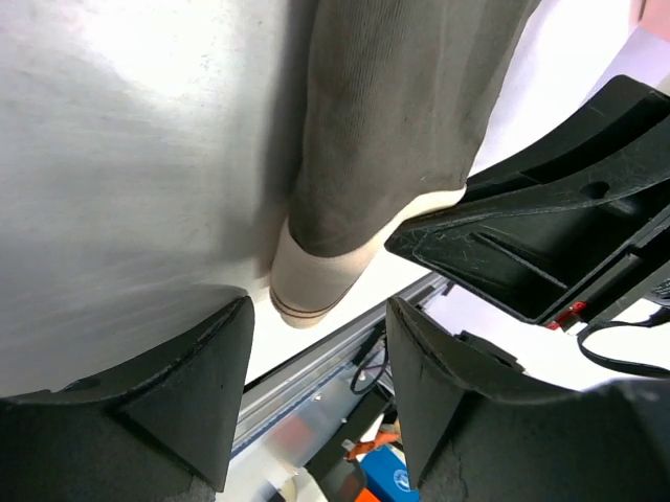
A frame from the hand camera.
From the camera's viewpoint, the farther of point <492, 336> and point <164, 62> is point <492, 336>.
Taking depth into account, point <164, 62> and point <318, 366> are 30 cm apart.
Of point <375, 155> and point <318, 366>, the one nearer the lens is point <375, 155>.
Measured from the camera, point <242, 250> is 13 cm away.
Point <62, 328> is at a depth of 9 cm.
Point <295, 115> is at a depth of 11 cm.
